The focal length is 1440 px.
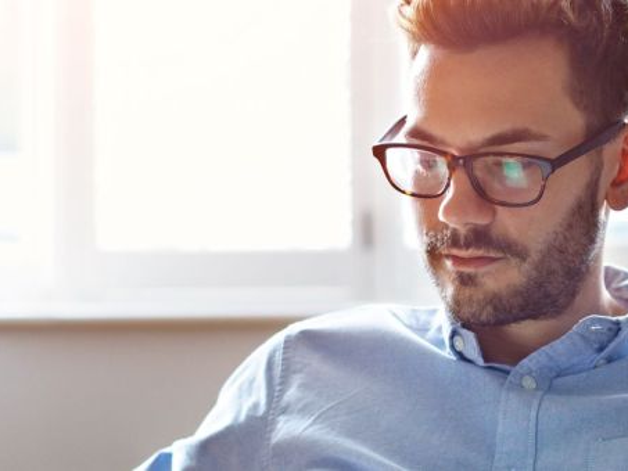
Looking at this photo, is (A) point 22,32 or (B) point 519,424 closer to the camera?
(B) point 519,424

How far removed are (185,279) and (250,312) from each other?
243 millimetres

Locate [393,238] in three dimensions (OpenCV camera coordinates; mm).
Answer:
(134, 6, 2436)

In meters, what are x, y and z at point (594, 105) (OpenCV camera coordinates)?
(0.26, -0.12, 1.35)

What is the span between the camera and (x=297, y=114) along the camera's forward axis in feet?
8.18

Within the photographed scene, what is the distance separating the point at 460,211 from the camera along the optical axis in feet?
4.23

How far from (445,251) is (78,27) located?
1.36 m

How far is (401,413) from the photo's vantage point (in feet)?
4.51

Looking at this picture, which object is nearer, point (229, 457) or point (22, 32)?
point (229, 457)

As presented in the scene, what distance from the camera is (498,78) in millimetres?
1325

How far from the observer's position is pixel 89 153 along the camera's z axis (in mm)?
2509

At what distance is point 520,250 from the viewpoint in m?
1.32

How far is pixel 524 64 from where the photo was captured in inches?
52.5

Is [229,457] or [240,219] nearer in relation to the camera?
[229,457]

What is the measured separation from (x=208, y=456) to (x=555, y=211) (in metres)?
0.42

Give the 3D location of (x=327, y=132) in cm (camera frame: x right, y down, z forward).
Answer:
(2, -18, 248)

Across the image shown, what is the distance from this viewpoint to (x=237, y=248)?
2509mm

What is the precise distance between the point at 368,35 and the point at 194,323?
575 mm

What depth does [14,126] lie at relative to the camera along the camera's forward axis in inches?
103

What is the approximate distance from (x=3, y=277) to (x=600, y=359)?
1.49m

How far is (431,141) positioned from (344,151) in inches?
45.0
